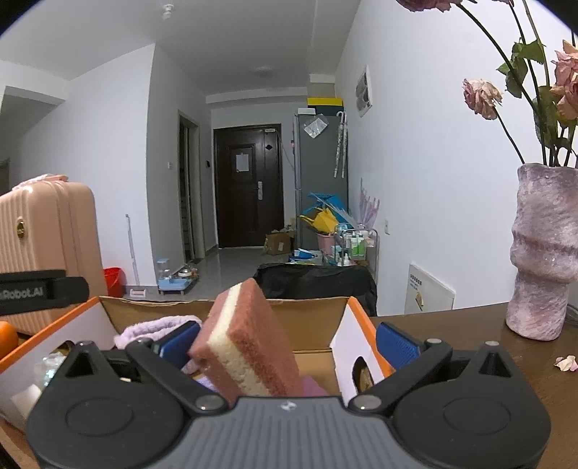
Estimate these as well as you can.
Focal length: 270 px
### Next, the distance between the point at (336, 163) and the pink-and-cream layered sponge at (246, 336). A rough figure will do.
approx 2.8 m

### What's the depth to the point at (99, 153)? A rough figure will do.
I'd estimate 2.1 m.

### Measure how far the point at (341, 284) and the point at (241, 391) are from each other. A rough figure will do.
It comes to 0.9 m.

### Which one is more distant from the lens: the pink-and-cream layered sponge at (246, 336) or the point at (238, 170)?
The point at (238, 170).

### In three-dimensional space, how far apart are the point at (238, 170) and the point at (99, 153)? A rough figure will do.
Around 2.5 m.

